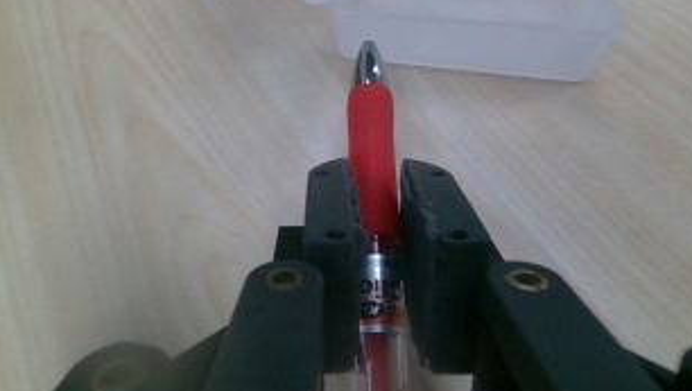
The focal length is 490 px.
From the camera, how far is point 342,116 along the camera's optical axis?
137 millimetres

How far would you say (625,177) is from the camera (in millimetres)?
124

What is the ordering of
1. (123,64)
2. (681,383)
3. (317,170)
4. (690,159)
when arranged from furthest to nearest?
(123,64)
(690,159)
(317,170)
(681,383)

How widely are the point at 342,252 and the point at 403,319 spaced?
25mm

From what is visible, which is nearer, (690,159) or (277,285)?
(277,285)

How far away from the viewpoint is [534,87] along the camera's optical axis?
0.137m

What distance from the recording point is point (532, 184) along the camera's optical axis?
125 millimetres

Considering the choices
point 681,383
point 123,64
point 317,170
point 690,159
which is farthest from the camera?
point 123,64

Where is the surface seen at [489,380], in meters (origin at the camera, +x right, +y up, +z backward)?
(0.021, -0.027, -0.074)

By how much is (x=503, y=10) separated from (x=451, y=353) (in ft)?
0.370

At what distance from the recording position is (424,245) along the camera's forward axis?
81mm

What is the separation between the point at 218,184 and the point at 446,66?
7.2 centimetres

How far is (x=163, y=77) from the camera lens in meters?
0.148

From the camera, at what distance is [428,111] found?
0.136 metres

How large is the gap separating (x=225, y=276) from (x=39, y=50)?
10.5cm

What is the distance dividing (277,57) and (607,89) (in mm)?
95

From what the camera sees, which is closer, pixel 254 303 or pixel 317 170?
pixel 254 303

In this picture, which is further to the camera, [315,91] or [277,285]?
[315,91]

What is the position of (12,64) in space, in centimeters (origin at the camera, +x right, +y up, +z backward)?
(-10.9, 4.3, -15.4)

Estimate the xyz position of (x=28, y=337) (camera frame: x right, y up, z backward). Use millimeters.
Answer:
(-76, -34, -116)

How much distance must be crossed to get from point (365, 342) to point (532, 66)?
90 mm

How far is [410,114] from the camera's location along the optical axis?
136 mm

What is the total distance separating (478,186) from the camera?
0.126 meters
